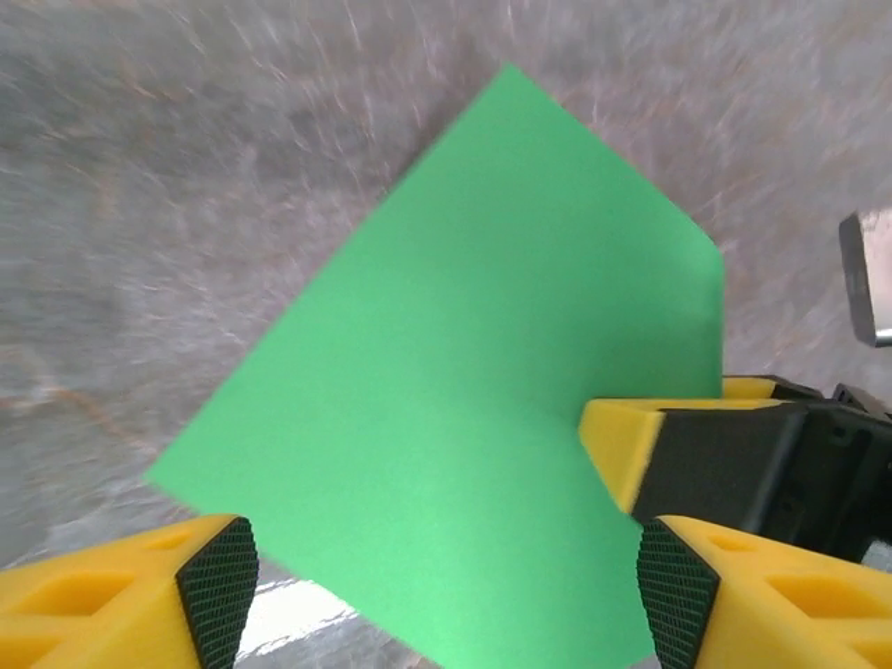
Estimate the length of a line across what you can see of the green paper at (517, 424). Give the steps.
Actual size ≈ 19.5 cm
Endpoints: (358, 610), (691, 221)
Size in the image = √((691 - 358)² + (610 - 221)²) = 512 px
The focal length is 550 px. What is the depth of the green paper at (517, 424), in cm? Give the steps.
Depth = focal length × actual size / size in the image = 550 × 19.5 / 512 = 20.9 cm
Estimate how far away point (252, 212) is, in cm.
17.7
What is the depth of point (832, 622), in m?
0.058
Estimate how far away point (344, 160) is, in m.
0.195
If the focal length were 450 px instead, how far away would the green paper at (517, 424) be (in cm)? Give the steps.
Depth = focal length × actual size / size in the image = 450 × 19.5 / 512 = 17.1 cm
